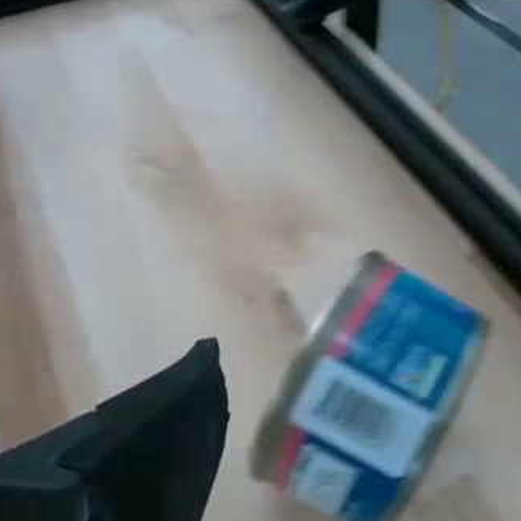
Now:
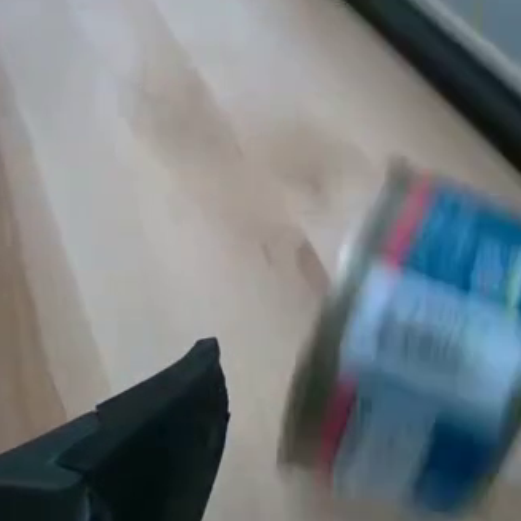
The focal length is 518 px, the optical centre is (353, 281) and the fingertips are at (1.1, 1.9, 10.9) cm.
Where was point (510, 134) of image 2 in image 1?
[456, 201]
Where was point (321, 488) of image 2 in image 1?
[279, 500]
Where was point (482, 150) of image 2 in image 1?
[433, 213]
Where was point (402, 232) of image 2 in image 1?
[363, 309]
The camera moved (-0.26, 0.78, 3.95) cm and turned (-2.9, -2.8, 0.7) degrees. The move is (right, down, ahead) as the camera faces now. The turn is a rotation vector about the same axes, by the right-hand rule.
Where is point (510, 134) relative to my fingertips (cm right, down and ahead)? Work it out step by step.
Same point in image 1: (456, 201)
Lens distortion: small
Without the rotation = (456, 201) rotated by (2.9, 2.8, -0.7) degrees = (483, 171)
Disparity in y = 171 - 134 = 37 px
Pixels from centre = 171 - 281 = -110 px
Depth = (focal length * move down - pixels from centre * move ahead) / disparity = (518 * 0.78 - (-110) * 3.95) / 37 = (404.04 - (-434.5)) / 37 = 838.54 / 37 = 22.7 cm
Right of the camera = (x - centre x) * depth / focal length = (510 - 353) * 22.7 / 518 = 6.9 cm
Down from the camera = (y - centre y) * depth / focal length = (134 - 281) * 22.7 / 518 = -6.4 cm
Offset = (right, down, depth) - fingertips = (6.9, -6.4, 22.7) - (1.1, 1.9, 10.9) = (5.8, -8.3, 11.8) cm
Would the fingertips close on that exact spot? no
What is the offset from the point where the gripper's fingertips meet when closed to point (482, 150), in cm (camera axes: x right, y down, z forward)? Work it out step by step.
Same point in image 1: (433, 213)
Lens distortion: small
Without the rotation = (433, 213) rotated by (2.9, 2.8, -0.7) degrees = (459, 184)
Disparity in y = 184 - 150 = 34 px
Pixels from centre = 184 - 281 = -97 px
Depth = (focal length * move down - pixels from centre * move ahead) / disparity = (518 * 0.78 - (-97) * 3.95) / 34 = (404.04 - (-383.15)) / 34 = 787.19 / 34 = 23.2 cm
Right of the camera = (x - centre x) * depth / focal length = (482 - 353) * 23.2 / 518 = 5.8 cm
Down from the camera = (y - centre y) * depth / focal length = (150 - 281) * 23.2 / 518 = -5.9 cm
Offset = (right, down, depth) - fingertips = (5.8, -5.9, 23.2) - (1.1, 1.9, 10.9) = (4.7, -7.8, 12.3) cm
Would the fingertips close on that exact spot? no
